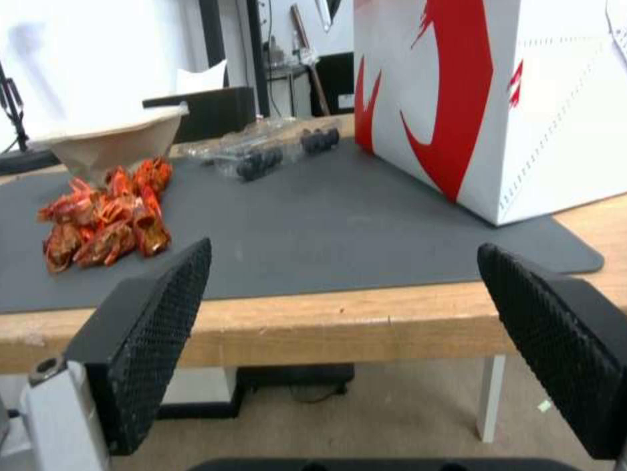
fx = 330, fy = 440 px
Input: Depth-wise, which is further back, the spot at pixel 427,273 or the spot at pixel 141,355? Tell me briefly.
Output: It's the spot at pixel 427,273.
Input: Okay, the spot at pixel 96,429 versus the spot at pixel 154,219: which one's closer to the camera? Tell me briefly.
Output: Going with the spot at pixel 96,429.
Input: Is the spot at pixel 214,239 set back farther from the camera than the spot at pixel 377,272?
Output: Yes
